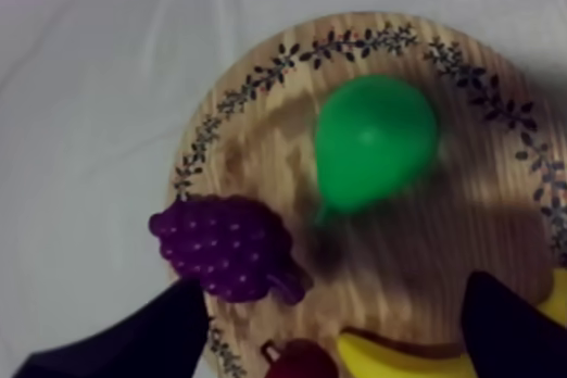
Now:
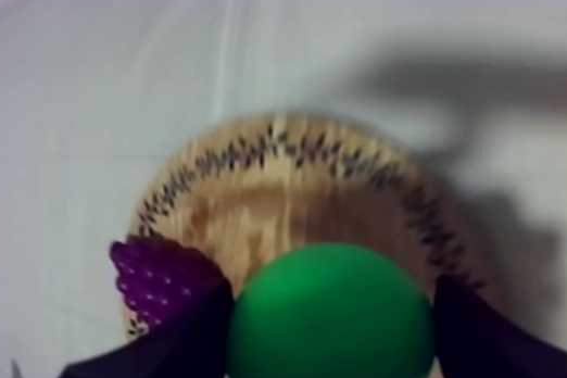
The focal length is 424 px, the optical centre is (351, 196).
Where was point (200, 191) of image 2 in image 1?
[228, 133]
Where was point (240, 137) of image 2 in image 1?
[255, 66]
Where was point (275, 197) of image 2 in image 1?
[303, 106]
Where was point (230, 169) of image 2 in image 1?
[253, 99]
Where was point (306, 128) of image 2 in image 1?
[315, 32]
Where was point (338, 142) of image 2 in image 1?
[347, 30]
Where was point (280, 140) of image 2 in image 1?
[293, 52]
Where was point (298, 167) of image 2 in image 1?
[317, 68]
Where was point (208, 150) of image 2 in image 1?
[227, 91]
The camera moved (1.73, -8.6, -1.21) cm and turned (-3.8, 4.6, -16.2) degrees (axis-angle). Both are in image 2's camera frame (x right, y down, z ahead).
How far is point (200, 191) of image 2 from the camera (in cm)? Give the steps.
Match in image 1: (228, 133)
Lens distortion: too large to triangulate
Depth by eye ≈ 29.2 cm
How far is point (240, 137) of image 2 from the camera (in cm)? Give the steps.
Match in image 1: (255, 66)
Lens distortion: too large to triangulate
Depth by eye ≈ 27.5 cm
